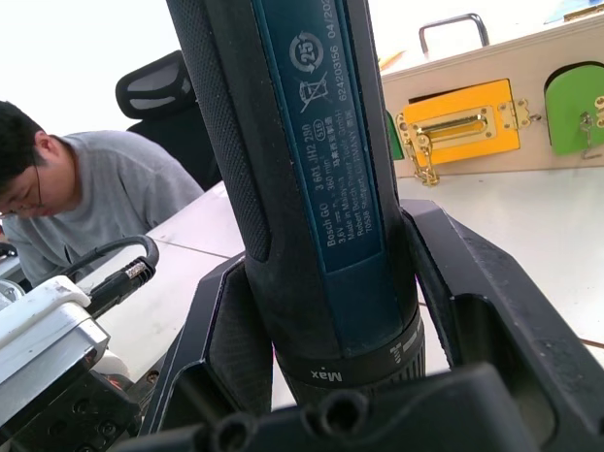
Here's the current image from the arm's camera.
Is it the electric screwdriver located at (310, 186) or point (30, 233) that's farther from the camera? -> Point (30, 233)
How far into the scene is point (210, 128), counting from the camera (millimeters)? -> 65 mm
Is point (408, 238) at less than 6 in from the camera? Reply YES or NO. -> YES
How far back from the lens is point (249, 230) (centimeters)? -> 7.0 cm
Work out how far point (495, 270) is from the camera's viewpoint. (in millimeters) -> 61 mm
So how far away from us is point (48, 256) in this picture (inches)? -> 36.2 in
